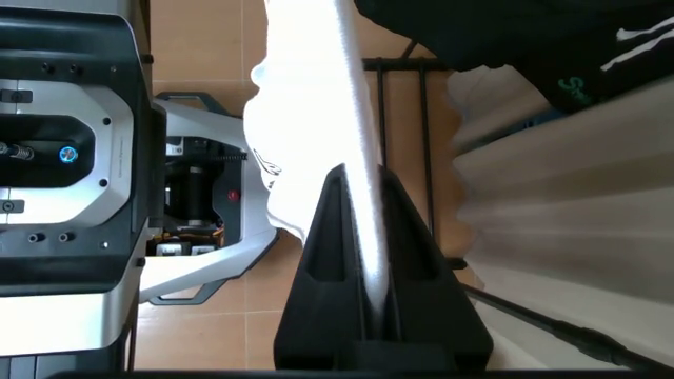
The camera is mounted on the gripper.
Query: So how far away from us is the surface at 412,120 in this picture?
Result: That's 123.7 cm.
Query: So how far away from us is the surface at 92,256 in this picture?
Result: That's 32.9 cm.
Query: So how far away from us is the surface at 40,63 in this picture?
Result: That's 32.0 cm.
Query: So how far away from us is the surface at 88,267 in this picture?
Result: That's 32.1 cm.
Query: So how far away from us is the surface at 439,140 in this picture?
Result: That's 123.4 cm.
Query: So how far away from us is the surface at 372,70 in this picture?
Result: That's 123.9 cm.
